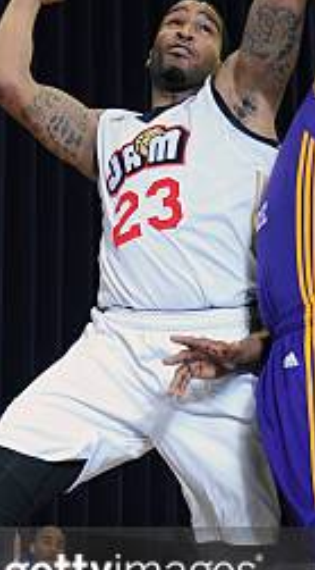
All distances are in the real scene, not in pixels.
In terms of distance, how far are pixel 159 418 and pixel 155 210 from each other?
488 millimetres

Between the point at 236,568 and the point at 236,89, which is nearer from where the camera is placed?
the point at 236,89

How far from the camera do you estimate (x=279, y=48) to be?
158 inches

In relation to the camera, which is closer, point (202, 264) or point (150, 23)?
point (202, 264)

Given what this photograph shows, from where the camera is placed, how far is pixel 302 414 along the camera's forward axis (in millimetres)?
3491

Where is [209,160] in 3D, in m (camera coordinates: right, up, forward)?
(0.12, 0.29, 4.06)

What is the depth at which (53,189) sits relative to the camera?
12538mm

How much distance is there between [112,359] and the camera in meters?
3.95

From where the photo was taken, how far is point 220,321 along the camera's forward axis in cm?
398

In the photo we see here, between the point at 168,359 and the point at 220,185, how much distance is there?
0.49 m

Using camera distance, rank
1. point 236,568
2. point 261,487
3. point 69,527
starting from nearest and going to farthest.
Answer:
point 261,487, point 236,568, point 69,527

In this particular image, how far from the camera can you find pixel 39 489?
12.4 ft

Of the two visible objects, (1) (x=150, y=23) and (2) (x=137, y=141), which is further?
(1) (x=150, y=23)

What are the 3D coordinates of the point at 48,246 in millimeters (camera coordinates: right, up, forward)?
(-776, 274, 12441)

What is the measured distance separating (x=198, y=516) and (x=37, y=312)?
27.3ft

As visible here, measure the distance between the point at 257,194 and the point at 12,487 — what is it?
902 millimetres

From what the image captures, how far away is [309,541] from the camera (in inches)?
136

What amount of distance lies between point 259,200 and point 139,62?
9324mm

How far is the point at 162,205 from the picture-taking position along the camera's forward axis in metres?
4.04

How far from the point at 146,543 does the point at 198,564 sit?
5536 mm

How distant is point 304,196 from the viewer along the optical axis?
364cm

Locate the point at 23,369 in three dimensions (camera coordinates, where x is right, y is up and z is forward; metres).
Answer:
(-0.93, -0.59, 12.14)

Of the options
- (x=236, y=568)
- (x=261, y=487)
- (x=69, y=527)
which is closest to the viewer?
(x=261, y=487)
